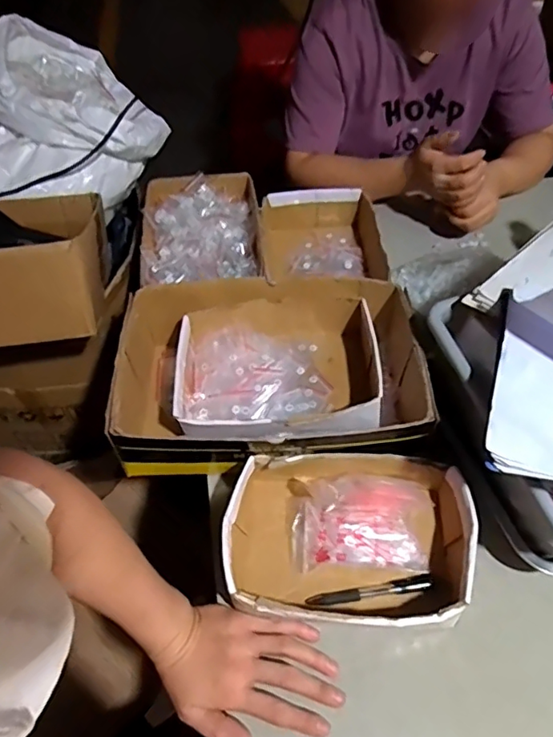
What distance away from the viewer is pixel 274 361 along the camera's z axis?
2.331 feet

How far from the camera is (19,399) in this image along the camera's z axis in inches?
35.41

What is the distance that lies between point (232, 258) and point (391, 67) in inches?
18.18

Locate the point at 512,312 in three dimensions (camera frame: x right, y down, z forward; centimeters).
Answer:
(23.2, -5.6, 53.3)

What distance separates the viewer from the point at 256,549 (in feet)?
1.944

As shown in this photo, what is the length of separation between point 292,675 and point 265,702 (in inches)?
1.27

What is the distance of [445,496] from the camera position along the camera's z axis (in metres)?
0.615

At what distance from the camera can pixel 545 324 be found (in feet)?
1.646

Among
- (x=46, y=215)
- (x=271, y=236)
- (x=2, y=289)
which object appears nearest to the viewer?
(x=2, y=289)

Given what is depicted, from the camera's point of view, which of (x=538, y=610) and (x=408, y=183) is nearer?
(x=538, y=610)

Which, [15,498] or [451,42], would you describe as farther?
[451,42]

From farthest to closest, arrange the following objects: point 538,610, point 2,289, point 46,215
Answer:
point 46,215 > point 2,289 > point 538,610

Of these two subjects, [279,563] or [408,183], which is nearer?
[279,563]

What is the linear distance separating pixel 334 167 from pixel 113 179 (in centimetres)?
36.0

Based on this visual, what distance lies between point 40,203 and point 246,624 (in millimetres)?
646

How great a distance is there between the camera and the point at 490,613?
0.549m

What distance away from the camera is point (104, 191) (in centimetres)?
86.5

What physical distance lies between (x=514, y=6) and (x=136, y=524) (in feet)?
3.741

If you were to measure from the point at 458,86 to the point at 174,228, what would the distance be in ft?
1.859

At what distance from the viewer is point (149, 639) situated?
0.495m

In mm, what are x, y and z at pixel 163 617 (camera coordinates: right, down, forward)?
(-105, 232, 506)

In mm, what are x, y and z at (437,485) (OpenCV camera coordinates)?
(184, 134, 618)

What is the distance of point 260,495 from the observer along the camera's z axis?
0.612 meters
